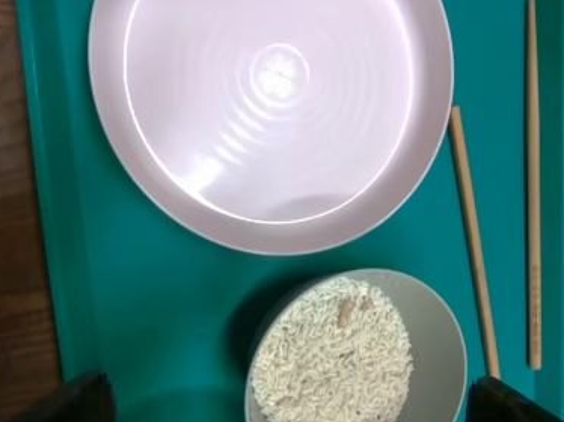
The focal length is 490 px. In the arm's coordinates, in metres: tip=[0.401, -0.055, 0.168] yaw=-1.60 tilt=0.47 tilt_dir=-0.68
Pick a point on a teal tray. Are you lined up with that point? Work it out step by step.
Teal tray: pixel (162, 296)
Where the gripper would land: (195, 259)
Error right in the picture ≈ -0.017 m
Error up in the picture ≈ -0.019 m
Picture right, in the arm's axes = (cos(yaw), sin(yaw)) = (cos(-1.60), sin(-1.60)) = (-0.029, -1.000)
Picture up, in the arm's axes = (-sin(yaw), cos(yaw)) = (1.000, -0.029)
Move = error right × picture right + error up × picture up = -0.017 × (-0.029, -1.000) + (-0.019) × (1.000, -0.029) = (-0.019, 0.018) m
New position = tip + move = (0.401, -0.055) + (-0.019, 0.018) = (0.382, -0.037) m
Distance to move = √((-0.019)² + 0.018²) = 0.026 m
Lined up (within 0.02 m)? 0.026 ≥ 0.02, so no
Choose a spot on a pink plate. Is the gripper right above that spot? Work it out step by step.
Pink plate: pixel (272, 50)
Where the gripper would land: (195, 259)
Error right in the picture ≈ 0.039 m
Error up in the picture ≈ 0.109 m
Picture right, in the arm's axes = (cos(yaw), sin(yaw)) = (cos(-1.60), sin(-1.60)) = (-0.029, -1.000)
Picture up, in the arm's axes = (-sin(yaw), cos(yaw)) = (1.000, -0.029)
Move = error right × picture right + error up × picture up = 0.039 × (-0.029, -1.000) + 0.109 × (1.000, -0.029) = (0.108, -0.042) m
New position = tip + move = (0.401, -0.055) + (0.108, -0.042) = (0.509, -0.097) m
Distance to move = √(0.108² + (-0.042)²) = 0.116 m
Lined up (within 0.02 m)? 0.116 ≥ 0.02, so no
